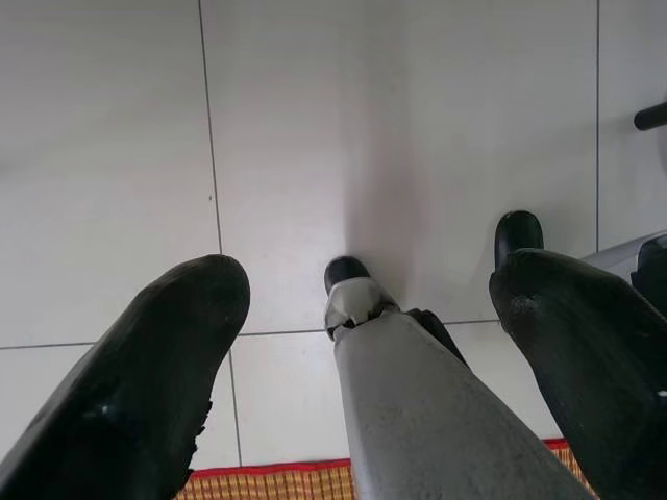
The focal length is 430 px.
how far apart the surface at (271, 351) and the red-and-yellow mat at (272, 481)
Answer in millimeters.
220
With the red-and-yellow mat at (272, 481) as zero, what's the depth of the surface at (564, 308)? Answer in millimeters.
-610
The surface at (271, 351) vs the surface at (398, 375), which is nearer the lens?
surface at (398, 375)
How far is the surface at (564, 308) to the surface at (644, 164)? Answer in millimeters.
723
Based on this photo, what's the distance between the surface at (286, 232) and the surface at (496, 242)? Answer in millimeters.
315
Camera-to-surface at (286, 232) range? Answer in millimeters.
635
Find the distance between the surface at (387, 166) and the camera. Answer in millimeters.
628
